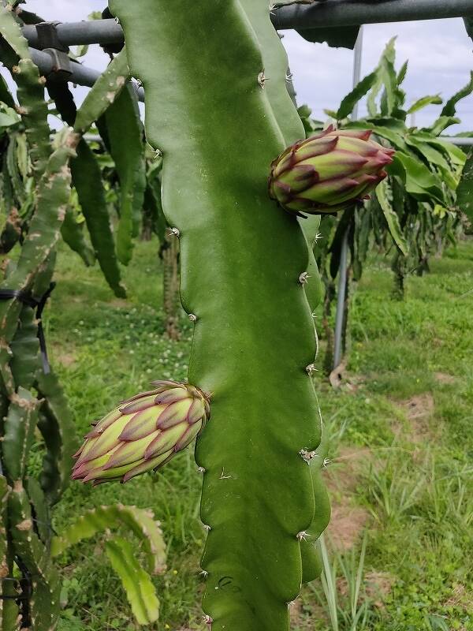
Prompt: Which sits closer to the camera, the metal trellis pipe at pixel (72, 70) or the vertical support post at pixel (345, 237), in this frame?
(A) the vertical support post
(B) the metal trellis pipe
Response: B

Prompt: What distance separates the metal bracket at pixel (54, 50) from the metal trellis pipe at pixel (72, 70)?
(A) 8 cm
(B) 15 cm
Response: A

Prompt: how long the metal bracket at pixel (54, 50) is?
(A) 6 cm
(B) 11 cm
Response: B

Prompt: Please work out how wide the metal bracket at pixel (54, 50) is.
(A) 4 cm
(B) 7 cm
Response: A

Prompt: Looking at the picture, what's the actual width of the metal trellis pipe at pixel (72, 70)?
(A) 2 cm
(B) 10 cm
(C) 4 cm
(D) 6 cm
Response: C

Prompt: what is distance of the metal bracket at pixel (54, 50) to the camera
(A) 153 cm
(B) 304 cm
(C) 77 cm
Response: A

